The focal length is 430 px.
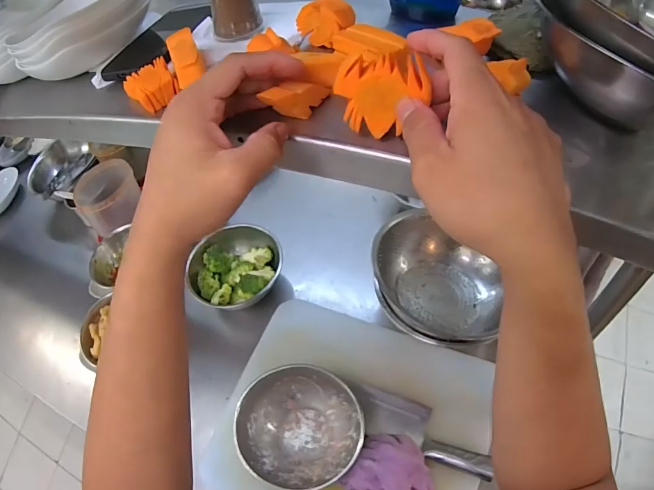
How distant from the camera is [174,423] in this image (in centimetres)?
26.1

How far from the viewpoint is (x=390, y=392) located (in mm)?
599

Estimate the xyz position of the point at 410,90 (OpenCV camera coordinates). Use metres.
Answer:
(0.045, -0.090, 0.231)

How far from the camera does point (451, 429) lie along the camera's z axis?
20.86 inches

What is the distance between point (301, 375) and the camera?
0.57m

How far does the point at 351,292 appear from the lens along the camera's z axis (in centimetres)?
76.2

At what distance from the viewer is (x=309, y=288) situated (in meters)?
0.76

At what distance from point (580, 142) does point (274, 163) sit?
0.690ft

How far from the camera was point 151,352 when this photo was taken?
24.1cm

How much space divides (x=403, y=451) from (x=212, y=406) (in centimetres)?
30.6

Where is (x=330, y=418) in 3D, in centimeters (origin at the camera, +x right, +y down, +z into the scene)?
(0.2, 24.9, 58.2)

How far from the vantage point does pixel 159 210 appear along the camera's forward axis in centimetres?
23.3

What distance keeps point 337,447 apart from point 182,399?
342mm

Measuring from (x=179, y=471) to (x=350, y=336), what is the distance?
0.41 meters

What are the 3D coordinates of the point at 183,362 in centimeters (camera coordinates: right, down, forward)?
(-10.2, 7.8, 27.8)

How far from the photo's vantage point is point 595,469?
23.1cm
